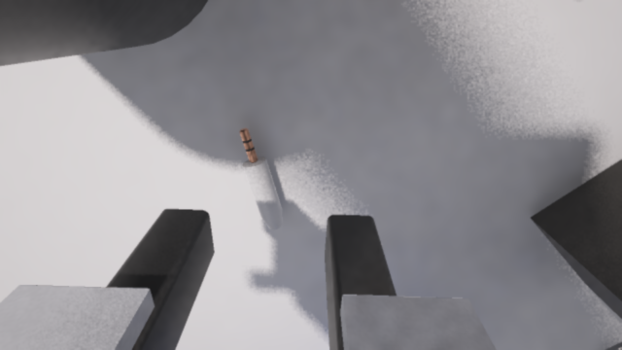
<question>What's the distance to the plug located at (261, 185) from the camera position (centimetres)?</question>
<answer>Depth: 12.4 centimetres.</answer>
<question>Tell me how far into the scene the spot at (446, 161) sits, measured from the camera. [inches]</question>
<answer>Somewhere near 5.1 inches.</answer>
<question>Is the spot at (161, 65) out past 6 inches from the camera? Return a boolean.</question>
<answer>False</answer>
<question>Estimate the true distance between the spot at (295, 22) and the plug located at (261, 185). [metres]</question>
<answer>Roughly 0.061 metres.</answer>
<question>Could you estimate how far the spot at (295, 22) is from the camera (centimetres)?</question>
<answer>Somewhere near 10.7 centimetres.</answer>
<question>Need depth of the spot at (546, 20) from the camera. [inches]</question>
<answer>The depth is 4.2 inches.</answer>
